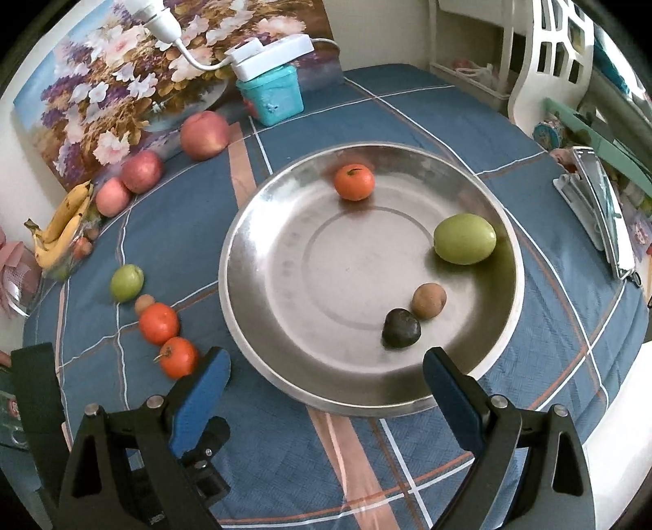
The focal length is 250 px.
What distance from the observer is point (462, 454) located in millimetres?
121

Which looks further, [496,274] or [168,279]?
[168,279]

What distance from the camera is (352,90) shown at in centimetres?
33.3

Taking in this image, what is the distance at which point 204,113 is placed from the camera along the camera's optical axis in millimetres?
267

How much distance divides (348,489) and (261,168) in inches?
12.37

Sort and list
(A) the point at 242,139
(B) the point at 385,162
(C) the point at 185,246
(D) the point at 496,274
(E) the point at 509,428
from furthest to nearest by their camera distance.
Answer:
(A) the point at 242,139, (C) the point at 185,246, (B) the point at 385,162, (D) the point at 496,274, (E) the point at 509,428

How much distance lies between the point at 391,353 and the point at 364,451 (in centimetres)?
7.2

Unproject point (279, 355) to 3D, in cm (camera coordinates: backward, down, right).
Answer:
(-16.0, 5.0, -3.0)

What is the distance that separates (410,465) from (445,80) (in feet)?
1.925

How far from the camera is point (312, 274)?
20.1 centimetres

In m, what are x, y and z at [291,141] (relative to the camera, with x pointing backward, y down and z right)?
(-0.278, -0.174, -0.041)

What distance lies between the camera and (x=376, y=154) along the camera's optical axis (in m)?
0.215

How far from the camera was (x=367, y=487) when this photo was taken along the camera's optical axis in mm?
124

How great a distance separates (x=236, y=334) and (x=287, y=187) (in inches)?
5.47

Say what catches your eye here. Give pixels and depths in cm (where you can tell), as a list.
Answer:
- steel plate (285, 228): 22.2 cm
- green fruit (465, 239): 15.7 cm
- dark plum (401, 328): 15.3 cm
- flower painting (122, 82)
- kiwi (428, 300): 15.7 cm
- white chair (571, 53)

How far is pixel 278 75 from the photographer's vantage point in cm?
25.1

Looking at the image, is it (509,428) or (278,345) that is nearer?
(509,428)

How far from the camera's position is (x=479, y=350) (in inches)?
5.17
